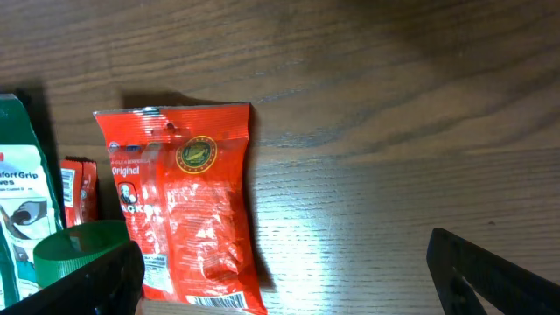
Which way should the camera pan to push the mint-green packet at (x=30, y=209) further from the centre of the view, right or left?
right
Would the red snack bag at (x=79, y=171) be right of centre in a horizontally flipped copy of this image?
yes
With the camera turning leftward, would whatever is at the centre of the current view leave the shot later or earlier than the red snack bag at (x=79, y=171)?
earlier
